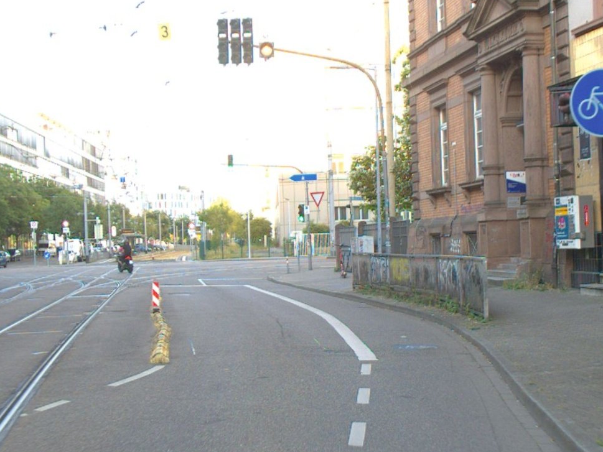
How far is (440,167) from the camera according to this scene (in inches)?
1200

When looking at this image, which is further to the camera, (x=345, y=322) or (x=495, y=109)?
(x=495, y=109)

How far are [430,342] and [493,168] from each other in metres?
10.5

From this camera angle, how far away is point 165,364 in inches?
511

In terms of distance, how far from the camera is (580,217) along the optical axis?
20.2m

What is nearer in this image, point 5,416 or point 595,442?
point 595,442

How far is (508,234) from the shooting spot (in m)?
24.9

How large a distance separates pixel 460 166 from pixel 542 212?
20.4ft

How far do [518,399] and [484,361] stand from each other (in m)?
2.98

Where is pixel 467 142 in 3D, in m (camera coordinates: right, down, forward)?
(4.55, -2.18, 27.61)

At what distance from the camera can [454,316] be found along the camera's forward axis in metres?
19.0

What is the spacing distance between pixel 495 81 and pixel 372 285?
6.11 m

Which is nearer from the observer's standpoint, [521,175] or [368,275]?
[521,175]

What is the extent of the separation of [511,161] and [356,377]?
1438cm

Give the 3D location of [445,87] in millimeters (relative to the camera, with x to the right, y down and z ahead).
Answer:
(4155, -3785, 29074)

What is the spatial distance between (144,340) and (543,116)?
35.2 feet

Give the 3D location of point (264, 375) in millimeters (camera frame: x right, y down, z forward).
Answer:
(-436, 1696, 11879)

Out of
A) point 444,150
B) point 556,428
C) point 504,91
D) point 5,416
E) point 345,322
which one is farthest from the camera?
point 444,150

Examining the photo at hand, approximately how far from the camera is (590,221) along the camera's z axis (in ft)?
66.0

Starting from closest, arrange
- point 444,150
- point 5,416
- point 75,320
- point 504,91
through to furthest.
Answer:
point 5,416 → point 75,320 → point 504,91 → point 444,150

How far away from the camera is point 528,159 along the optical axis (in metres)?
22.5

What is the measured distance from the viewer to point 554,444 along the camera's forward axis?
8041 millimetres

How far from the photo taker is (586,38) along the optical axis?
2046 cm
